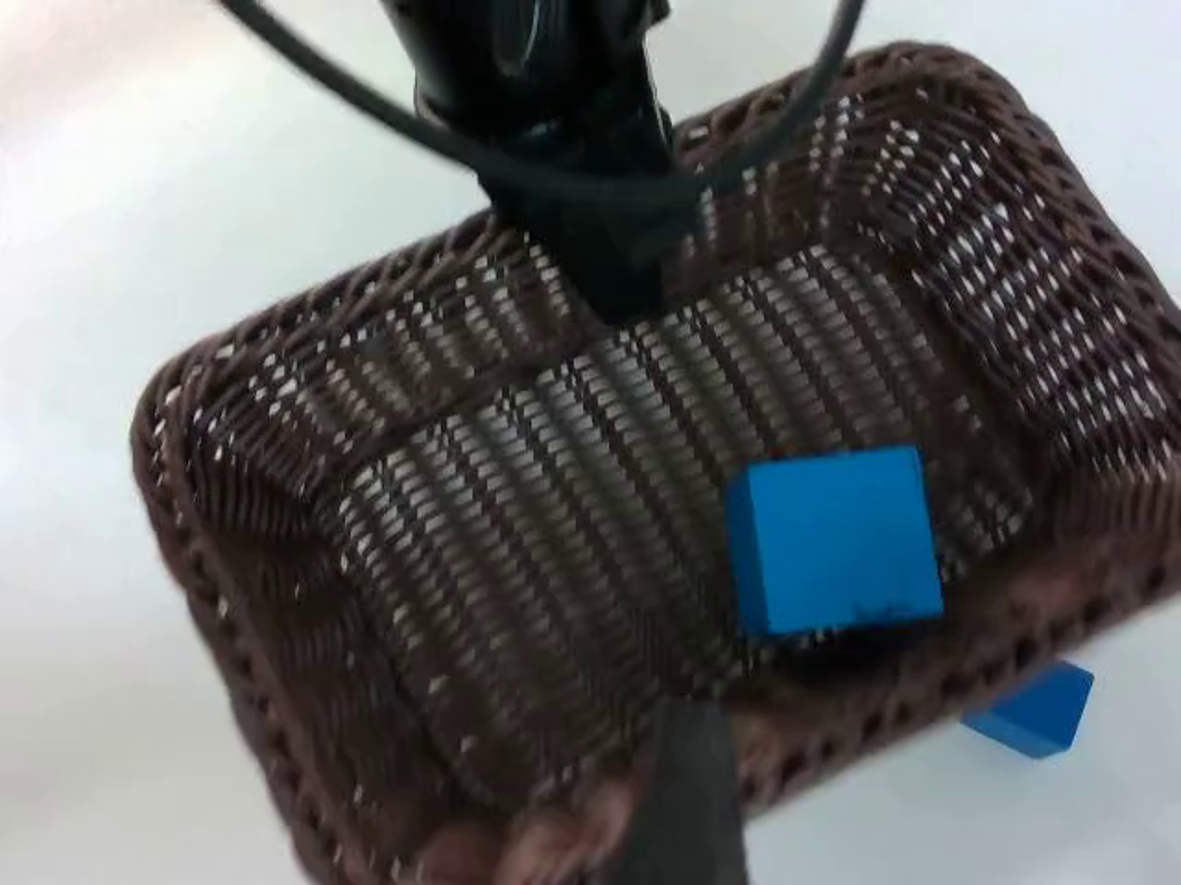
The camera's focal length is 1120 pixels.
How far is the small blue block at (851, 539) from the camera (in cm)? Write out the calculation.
Actual size ≈ 6.8 cm
Opposite edges: (732, 555), (930, 530)
Size in the image = √((930 − 732)² + (555 − 530)²) = 200 px
Distance = focal length × actual size ÷ size in the image = 1120 × 6.8 ÷ 200 = 38.1 cm
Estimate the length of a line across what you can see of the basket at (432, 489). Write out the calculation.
Actual size ≈ 31.6 cm
Opposite edges: (225, 682), (1156, 279)
Size in the image = √((1156 − 225)² + (682 − 279)²) = 1014 px
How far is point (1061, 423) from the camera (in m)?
0.405
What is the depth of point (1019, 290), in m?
0.410
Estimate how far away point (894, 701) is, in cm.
29.4
